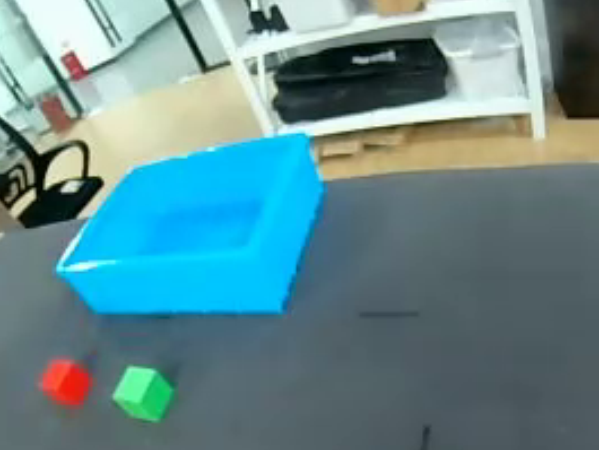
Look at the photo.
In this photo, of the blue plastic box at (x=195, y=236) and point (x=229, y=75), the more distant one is point (x=229, y=75).
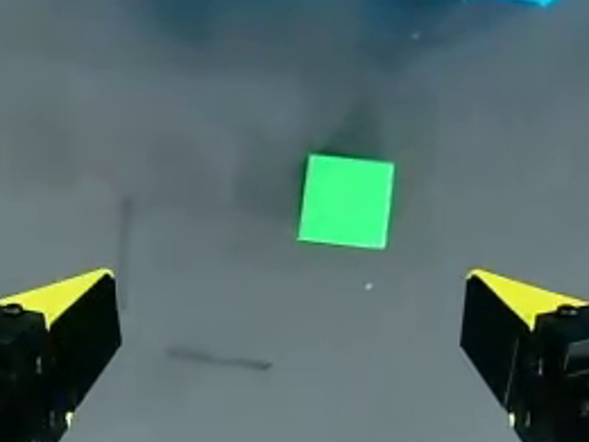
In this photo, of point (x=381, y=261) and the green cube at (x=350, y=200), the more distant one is point (x=381, y=261).
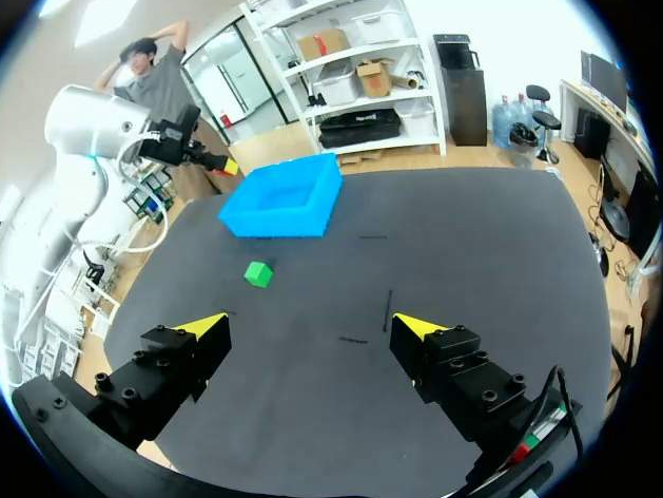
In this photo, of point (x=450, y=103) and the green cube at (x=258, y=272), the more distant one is point (x=450, y=103).
